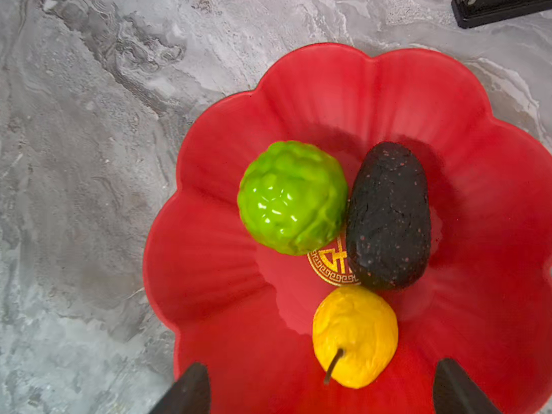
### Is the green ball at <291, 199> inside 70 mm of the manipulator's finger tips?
No.

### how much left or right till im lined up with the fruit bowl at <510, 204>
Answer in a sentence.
To be in line with the fruit bowl at <510, 204>, the fingertips should slide 119 mm right.

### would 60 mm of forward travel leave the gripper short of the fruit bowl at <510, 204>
Yes.

